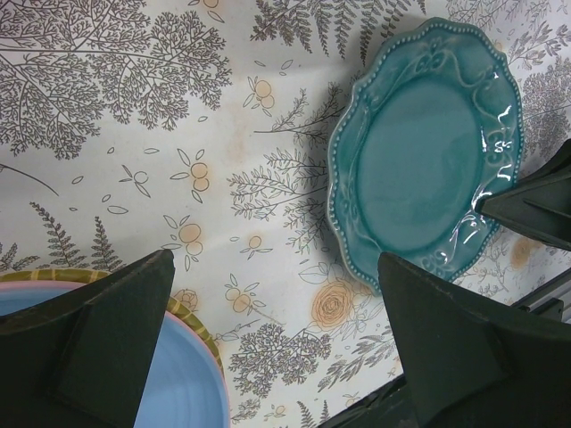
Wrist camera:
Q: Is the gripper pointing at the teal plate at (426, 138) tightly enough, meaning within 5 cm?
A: no
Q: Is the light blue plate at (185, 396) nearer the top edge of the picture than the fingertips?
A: No.
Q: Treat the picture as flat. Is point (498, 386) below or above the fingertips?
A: In the picture, point (498, 386) is below the fingertips.
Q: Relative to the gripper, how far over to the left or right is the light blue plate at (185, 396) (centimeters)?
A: 5.0 cm to the left to line up with the light blue plate at (185, 396).
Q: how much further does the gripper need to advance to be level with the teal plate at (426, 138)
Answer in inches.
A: 5.4 in more.
